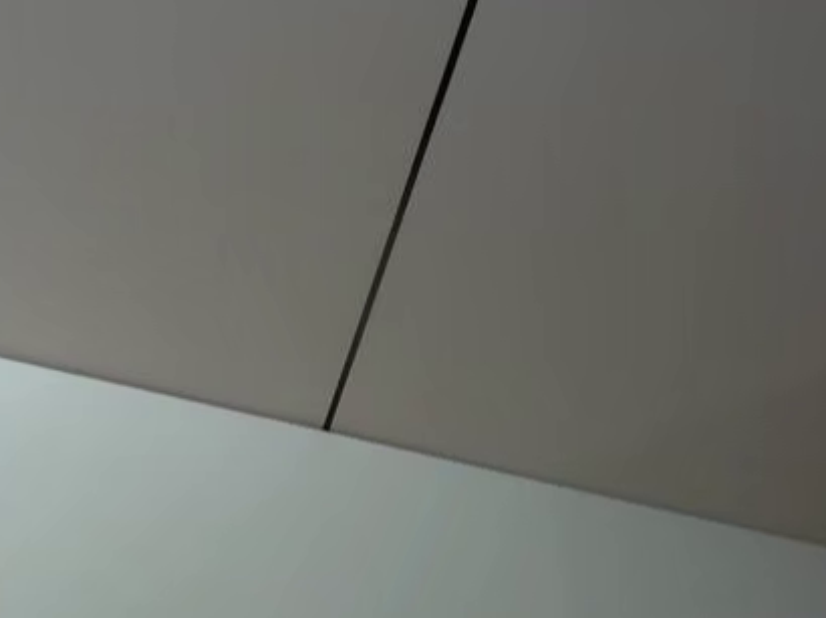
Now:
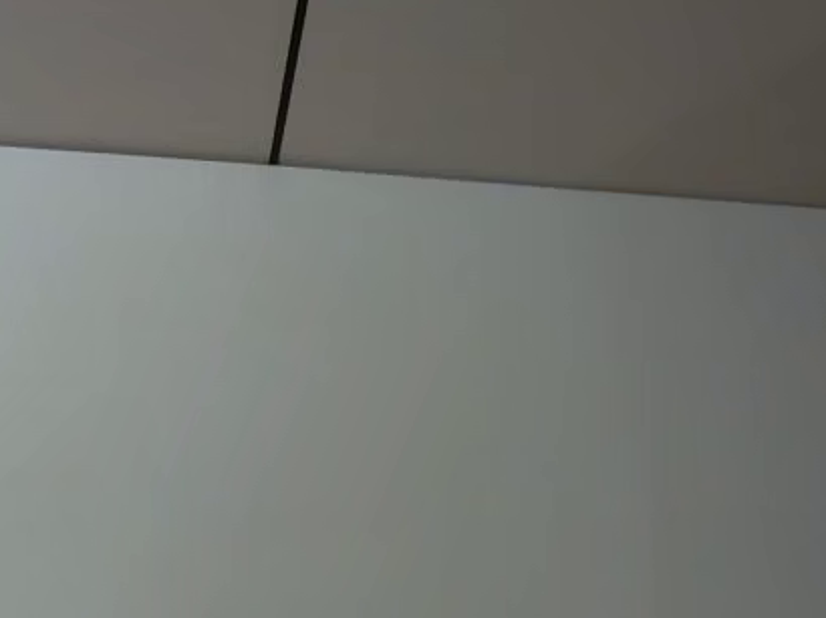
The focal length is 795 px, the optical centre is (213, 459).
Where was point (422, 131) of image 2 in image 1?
[438, 423]
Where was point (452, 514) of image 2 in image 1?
out of view
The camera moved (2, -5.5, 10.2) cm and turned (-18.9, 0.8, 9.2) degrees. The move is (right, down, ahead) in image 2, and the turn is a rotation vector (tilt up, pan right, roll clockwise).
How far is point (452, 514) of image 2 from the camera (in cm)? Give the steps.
Same point in image 1: out of view, so can't triangulate
Depth by eye ≈ 32.7 cm
